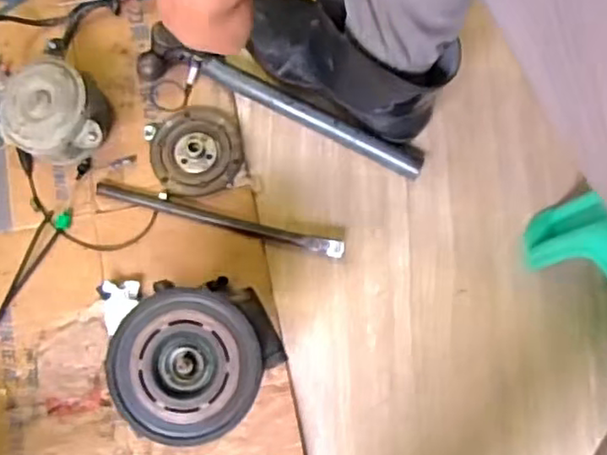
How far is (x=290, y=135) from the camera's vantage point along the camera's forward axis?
752mm

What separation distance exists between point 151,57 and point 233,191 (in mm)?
167

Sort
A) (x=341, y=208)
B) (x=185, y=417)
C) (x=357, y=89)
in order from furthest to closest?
(x=341, y=208), (x=357, y=89), (x=185, y=417)

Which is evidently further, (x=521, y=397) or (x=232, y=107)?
(x=232, y=107)

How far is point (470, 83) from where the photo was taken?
2.472ft

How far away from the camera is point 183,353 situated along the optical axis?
1.647ft

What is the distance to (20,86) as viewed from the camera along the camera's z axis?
0.679 metres

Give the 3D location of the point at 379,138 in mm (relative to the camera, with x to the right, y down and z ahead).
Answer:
(81, -96, 723)

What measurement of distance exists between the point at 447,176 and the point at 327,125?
0.470 ft

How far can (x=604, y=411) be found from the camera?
68.0 centimetres

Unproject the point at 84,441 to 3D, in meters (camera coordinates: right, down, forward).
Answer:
(-0.221, 0.215, 0.665)

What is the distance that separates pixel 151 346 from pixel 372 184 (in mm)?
337

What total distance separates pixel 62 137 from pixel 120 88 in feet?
0.364

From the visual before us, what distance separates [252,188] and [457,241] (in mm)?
227

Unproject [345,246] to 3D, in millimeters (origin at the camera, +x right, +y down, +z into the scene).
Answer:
(44, 19, 707)

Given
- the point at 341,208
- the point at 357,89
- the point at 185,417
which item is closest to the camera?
the point at 185,417

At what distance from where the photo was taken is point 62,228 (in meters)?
0.712

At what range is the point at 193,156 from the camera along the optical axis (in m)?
0.722

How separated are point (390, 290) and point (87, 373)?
1.067 ft

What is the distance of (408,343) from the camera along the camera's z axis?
27.32 inches

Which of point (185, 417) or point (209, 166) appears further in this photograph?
point (209, 166)

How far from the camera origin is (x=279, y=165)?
743 millimetres

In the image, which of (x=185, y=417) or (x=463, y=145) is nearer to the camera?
(x=185, y=417)
